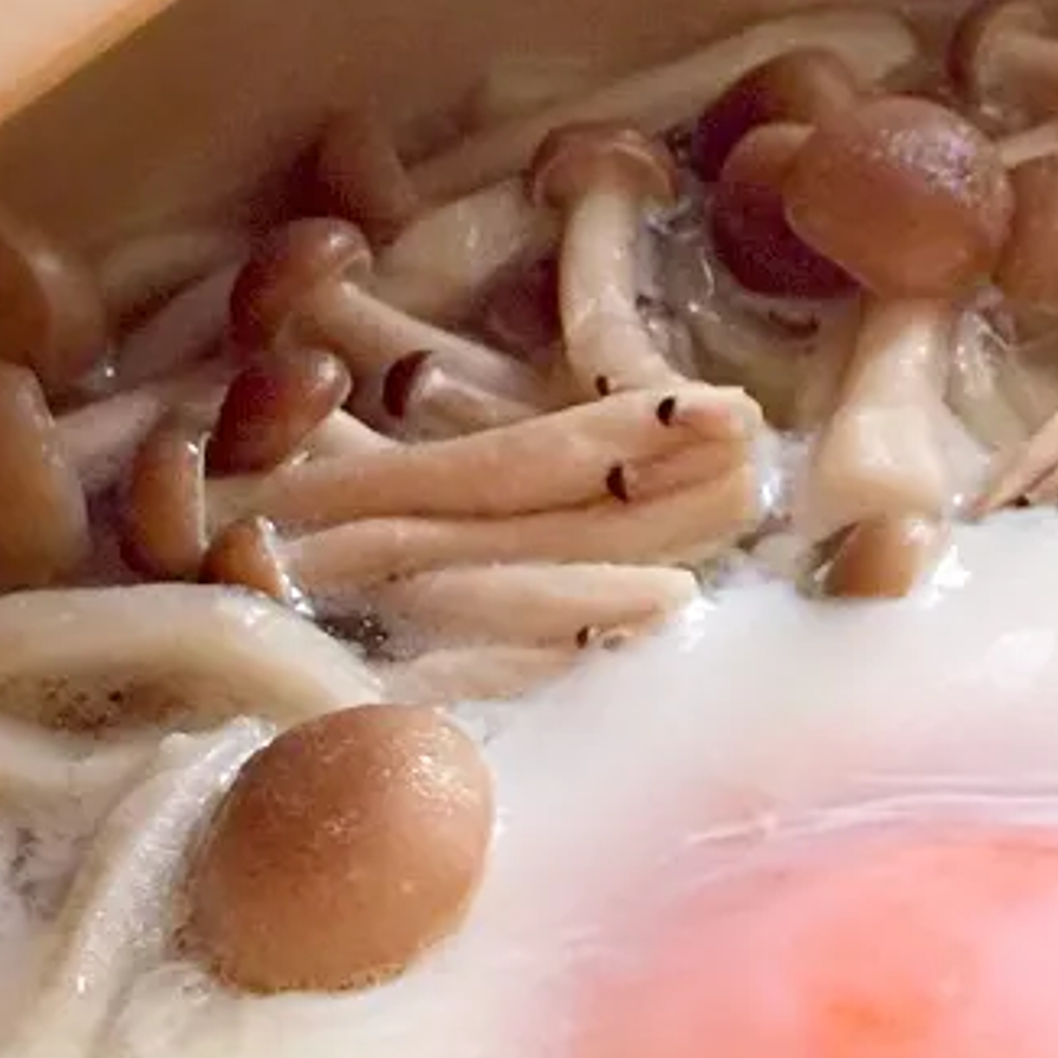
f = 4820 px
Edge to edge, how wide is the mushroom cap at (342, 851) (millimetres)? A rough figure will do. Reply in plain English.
Just about 18mm.
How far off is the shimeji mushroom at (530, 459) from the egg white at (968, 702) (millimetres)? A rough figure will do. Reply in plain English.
Around 31mm, point to point.
